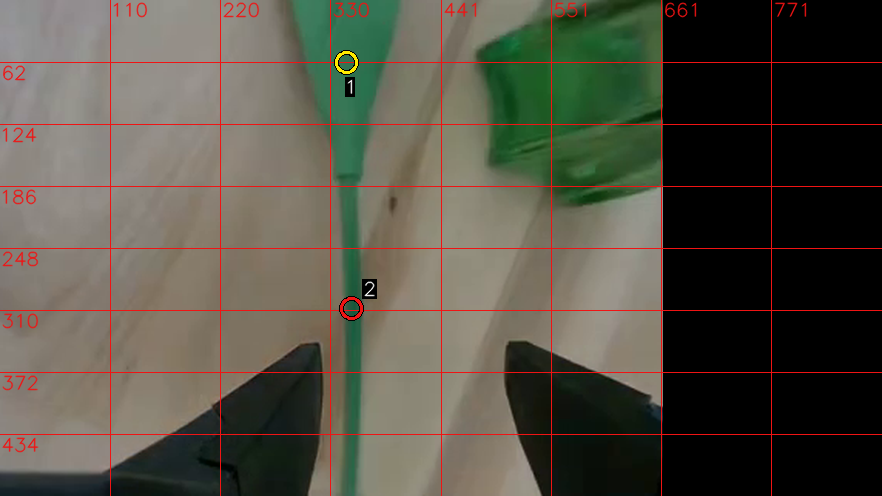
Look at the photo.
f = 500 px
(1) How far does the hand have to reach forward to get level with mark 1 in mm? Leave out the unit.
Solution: 39
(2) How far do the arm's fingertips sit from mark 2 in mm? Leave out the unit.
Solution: 39
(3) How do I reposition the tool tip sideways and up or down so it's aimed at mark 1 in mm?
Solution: 15 left, 65 up
